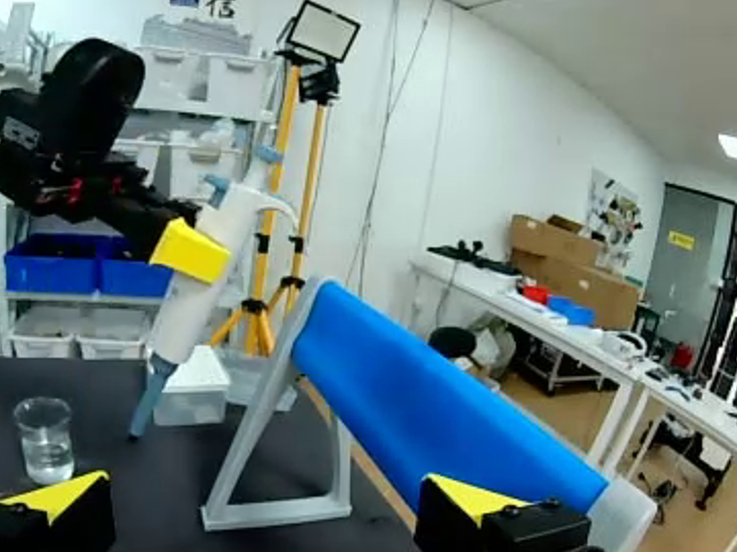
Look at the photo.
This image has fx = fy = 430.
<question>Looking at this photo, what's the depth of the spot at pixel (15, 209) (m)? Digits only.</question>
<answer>1.50</answer>
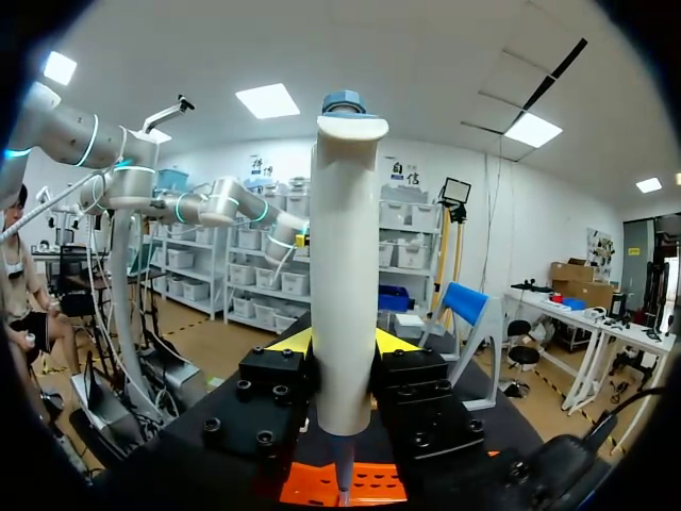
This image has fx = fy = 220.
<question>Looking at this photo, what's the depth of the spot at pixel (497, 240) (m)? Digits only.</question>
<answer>2.50</answer>
